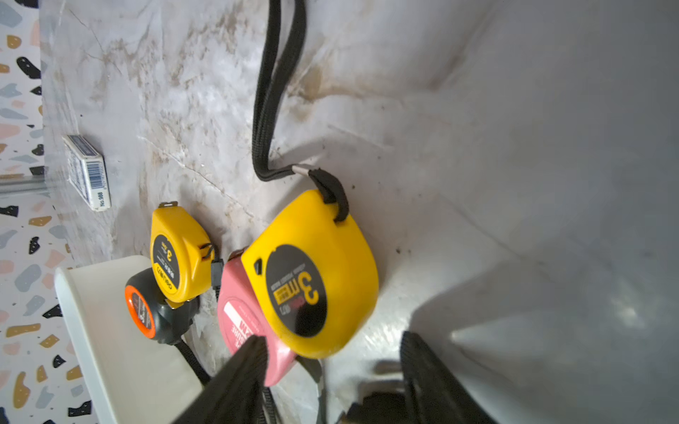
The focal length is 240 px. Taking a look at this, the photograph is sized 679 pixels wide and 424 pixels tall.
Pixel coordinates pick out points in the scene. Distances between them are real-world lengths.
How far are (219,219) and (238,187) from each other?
35mm

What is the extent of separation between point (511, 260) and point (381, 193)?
0.045 metres

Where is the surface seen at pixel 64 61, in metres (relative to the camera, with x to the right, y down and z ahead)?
(-0.345, -0.178, 0.305)

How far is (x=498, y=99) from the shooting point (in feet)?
0.216

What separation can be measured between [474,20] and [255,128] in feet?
0.301

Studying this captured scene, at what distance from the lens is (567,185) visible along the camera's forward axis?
0.202 ft

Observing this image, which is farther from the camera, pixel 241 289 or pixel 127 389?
pixel 127 389

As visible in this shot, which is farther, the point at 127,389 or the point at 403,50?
the point at 127,389

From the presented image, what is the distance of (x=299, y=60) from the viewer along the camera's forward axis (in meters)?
0.101

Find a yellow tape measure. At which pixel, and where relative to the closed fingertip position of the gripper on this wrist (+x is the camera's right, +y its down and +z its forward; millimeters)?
(312, 271), offset (-9, -30, -10)

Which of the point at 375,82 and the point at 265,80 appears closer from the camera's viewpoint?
the point at 375,82

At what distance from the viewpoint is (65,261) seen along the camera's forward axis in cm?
64.2

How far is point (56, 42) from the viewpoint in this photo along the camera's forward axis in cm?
30.8

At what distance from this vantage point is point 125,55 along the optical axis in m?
0.198

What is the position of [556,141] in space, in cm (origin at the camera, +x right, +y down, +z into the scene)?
(5.7, -1.7, 6.1)

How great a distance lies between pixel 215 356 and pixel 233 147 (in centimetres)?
18.5

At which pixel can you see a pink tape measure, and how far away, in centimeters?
[243, 322], 13.2 centimeters

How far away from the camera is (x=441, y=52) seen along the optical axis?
2.81 inches

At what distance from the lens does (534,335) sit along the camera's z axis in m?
0.073
